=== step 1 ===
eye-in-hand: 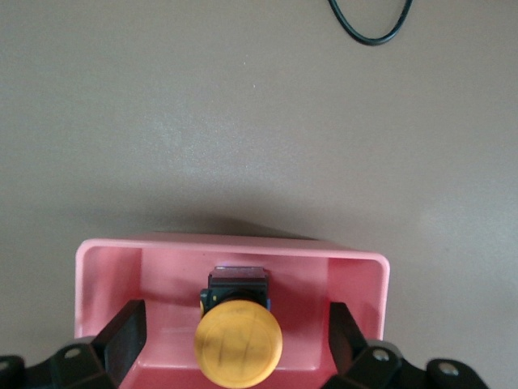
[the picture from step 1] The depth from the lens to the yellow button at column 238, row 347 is 13.2 centimeters.
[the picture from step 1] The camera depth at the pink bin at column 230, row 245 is 14.5 centimeters.
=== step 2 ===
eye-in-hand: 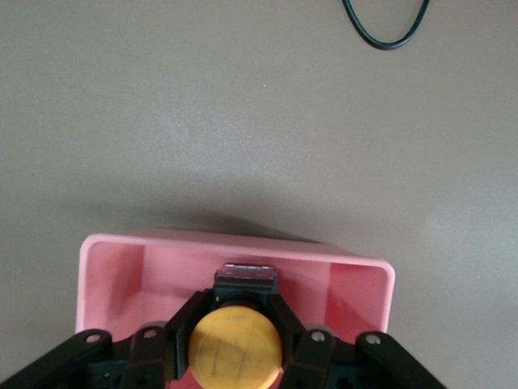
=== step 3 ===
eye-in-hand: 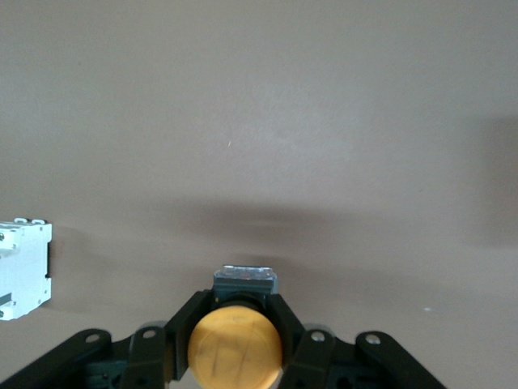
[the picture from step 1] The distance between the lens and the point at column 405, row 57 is 21.8 centimeters.
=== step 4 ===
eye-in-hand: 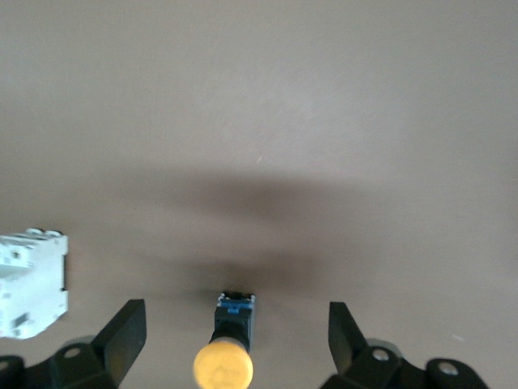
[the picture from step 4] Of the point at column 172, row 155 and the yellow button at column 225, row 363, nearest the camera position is the yellow button at column 225, row 363.
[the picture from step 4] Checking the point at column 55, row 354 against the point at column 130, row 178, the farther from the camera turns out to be the point at column 130, row 178.
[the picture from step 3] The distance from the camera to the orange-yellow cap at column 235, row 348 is 12.3 centimeters.
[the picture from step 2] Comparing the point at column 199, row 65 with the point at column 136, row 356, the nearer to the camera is the point at column 136, row 356.
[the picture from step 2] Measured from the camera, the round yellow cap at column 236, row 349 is 12.5 centimeters away.
